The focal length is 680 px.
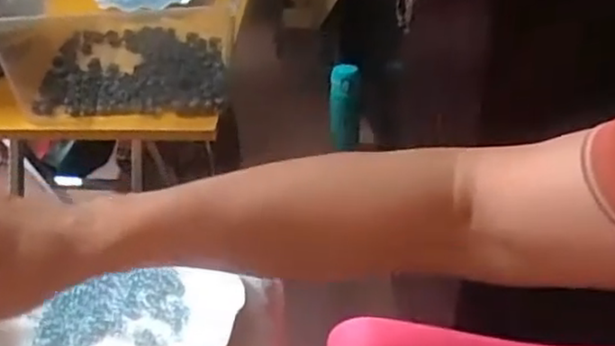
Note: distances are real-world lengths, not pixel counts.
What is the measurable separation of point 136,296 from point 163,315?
28 mm

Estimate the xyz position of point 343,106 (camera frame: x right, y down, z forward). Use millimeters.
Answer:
(78, -157, 1614)

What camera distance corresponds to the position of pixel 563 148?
409mm

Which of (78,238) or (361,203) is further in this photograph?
(361,203)

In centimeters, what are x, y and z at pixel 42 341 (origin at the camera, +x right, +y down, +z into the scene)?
(-19.6, 12.6, 48.8)

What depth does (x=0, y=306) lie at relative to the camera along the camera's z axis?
36.0cm

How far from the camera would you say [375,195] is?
438 mm

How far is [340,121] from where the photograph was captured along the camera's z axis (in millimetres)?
1655

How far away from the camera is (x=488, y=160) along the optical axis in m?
0.43

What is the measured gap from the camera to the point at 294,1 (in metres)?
2.00

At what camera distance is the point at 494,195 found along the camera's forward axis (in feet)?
1.37

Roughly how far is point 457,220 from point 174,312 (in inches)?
8.70

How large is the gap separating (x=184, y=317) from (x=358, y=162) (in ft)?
0.60

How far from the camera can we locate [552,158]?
410mm

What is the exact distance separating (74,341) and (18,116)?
37.8cm

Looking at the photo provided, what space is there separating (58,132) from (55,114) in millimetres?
28

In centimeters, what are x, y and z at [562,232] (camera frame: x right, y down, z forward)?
(13.1, 2.9, 39.7)

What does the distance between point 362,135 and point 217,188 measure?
1.30 m

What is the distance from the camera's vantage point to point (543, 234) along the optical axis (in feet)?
1.32
